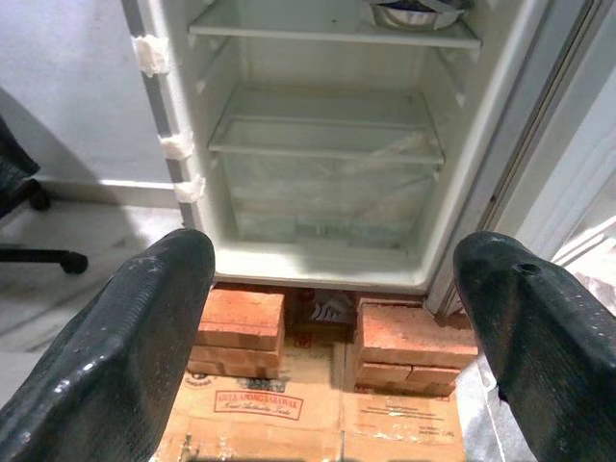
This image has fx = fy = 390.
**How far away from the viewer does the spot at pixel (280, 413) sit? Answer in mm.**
800 mm

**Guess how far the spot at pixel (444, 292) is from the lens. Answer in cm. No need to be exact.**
67 cm

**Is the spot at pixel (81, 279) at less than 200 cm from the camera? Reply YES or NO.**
YES

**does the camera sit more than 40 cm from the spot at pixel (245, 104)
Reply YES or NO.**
YES

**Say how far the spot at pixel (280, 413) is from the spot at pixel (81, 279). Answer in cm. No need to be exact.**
62 cm

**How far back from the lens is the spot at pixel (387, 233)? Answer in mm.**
773 mm

